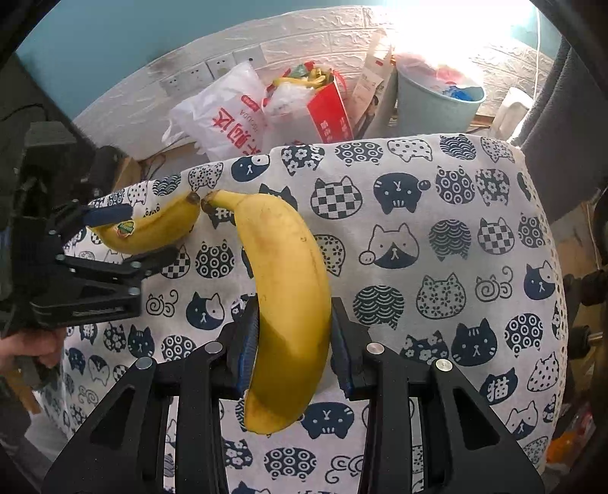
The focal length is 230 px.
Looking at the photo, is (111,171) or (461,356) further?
(111,171)

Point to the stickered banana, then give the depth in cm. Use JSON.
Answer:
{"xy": [148, 228], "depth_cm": 18.5}

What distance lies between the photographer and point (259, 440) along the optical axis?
139 millimetres

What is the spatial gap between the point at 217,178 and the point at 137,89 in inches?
28.26

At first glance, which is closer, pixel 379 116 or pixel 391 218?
pixel 391 218

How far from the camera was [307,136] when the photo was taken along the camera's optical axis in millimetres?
504

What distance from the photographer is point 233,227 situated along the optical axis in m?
0.20

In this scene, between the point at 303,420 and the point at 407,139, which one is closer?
the point at 303,420

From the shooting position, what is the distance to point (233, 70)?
503 mm

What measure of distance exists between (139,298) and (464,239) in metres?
0.24

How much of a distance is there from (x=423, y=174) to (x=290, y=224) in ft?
0.43

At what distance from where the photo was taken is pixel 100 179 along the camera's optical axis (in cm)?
65.5

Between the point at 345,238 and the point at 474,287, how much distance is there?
0.12m

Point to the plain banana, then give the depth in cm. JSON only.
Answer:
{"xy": [285, 281], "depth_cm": 10.4}

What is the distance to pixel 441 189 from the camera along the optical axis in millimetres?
164

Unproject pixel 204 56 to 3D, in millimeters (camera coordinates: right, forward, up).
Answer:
(-259, 473, 547)

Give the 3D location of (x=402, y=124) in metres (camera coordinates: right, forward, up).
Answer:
(0.303, 0.542, 0.342)

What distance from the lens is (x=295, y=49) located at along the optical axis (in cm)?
47.6

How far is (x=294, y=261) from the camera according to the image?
0.348 feet
